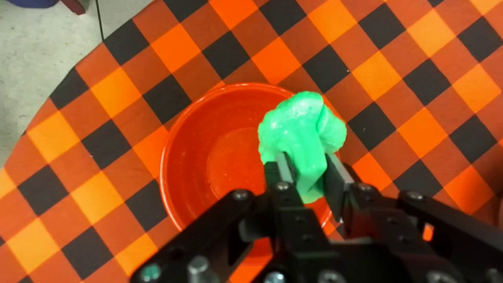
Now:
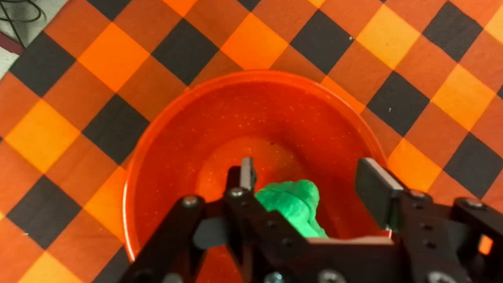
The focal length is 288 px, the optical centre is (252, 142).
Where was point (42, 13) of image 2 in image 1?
out of view
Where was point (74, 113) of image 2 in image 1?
[140, 81]
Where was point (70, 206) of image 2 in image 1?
[124, 144]
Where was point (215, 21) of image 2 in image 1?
[252, 37]
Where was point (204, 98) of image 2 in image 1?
[231, 92]
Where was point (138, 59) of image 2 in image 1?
[191, 53]
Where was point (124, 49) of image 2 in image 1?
[183, 44]
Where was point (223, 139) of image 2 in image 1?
[238, 123]
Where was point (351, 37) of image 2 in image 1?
[348, 70]
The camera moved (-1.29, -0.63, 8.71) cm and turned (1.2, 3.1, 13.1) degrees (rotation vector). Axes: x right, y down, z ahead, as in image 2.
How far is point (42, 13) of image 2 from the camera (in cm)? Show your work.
Same point in image 1: out of view, so can't triangulate
Depth ≈ 97.6 cm
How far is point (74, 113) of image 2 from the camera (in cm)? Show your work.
Same point in image 1: (140, 81)
Lens distortion: small
Corrected for the turn = (140, 81) rotated by (-1.2, -3.1, -13.1) degrees = (112, 115)
Shift in x = 112 - 74 = 38 px
Pixels from centre = 112 - 252 = -140 px
Depth = (focal length * move right - pixels from centre * move ahead) / shift = (288 * (-1.29) - (-140) * 8.71) / 38 = (-371.52 - (-1219.4)) / 38 = 847.88 / 38 = 22.3 cm
